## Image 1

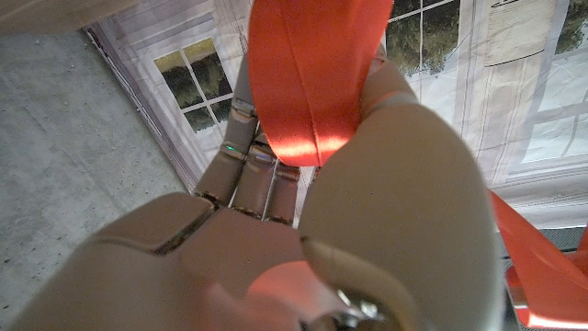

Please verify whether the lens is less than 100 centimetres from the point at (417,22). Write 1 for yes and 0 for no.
1
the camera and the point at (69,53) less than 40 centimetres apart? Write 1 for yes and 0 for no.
0
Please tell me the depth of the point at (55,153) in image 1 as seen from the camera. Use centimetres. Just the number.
43.0
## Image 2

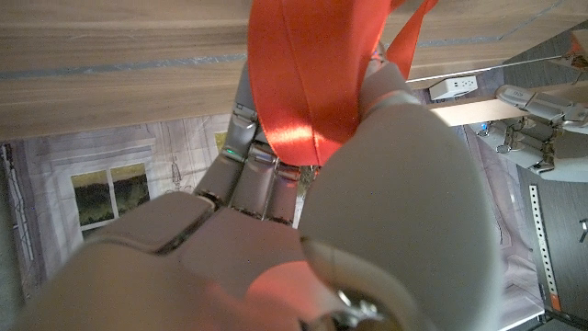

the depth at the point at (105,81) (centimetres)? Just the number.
35.1
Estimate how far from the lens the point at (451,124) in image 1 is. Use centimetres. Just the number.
52.9
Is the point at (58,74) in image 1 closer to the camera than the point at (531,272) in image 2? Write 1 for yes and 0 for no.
1
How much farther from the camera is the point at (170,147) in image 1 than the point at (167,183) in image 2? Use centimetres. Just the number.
8.4
